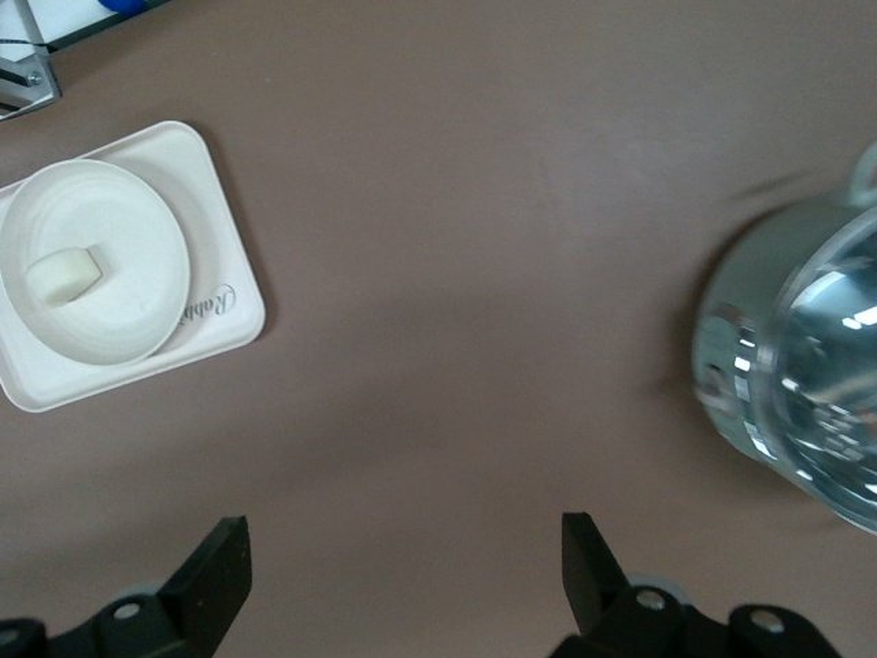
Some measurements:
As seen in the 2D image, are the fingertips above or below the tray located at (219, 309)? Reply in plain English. In the 2D image, the fingertips are below the tray located at (219, 309).
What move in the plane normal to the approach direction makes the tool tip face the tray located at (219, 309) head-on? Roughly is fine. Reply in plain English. To line the gripper up with the tray, it should move 203 millimeters to the left and 40 millimeters up.
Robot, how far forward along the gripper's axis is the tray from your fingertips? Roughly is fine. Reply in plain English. Along where the gripper points, the separation between its tips and the tray is 363 millimeters.
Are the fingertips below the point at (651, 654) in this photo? No.
